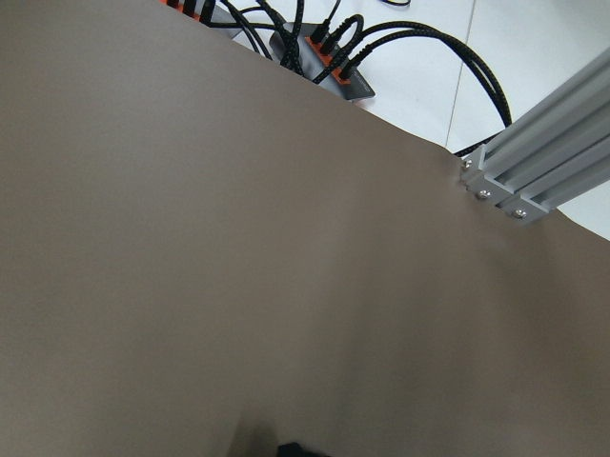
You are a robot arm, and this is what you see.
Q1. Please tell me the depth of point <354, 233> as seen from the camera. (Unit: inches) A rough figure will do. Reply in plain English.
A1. 12 inches.

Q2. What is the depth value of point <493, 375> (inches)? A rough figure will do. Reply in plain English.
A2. Its depth is about 12 inches.

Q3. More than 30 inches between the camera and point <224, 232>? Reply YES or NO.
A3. NO

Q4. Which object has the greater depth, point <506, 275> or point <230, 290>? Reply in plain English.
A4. The more distant is point <506, 275>.

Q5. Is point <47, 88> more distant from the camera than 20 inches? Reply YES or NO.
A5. NO

